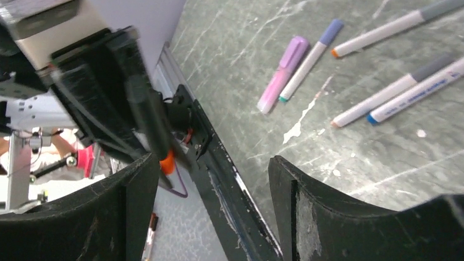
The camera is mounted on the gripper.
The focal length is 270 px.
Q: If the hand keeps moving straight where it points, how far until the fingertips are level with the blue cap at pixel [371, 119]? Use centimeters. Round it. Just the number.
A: 10
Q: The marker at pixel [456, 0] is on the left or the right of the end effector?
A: right
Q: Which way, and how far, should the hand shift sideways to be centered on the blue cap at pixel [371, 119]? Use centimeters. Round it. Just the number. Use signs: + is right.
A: +16
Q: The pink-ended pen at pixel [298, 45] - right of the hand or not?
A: Yes
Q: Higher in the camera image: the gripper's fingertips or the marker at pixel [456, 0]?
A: The marker at pixel [456, 0]
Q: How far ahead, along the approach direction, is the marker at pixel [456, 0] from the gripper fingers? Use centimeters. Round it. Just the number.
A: 15
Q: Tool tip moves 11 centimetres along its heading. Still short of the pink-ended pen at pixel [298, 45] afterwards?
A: Yes
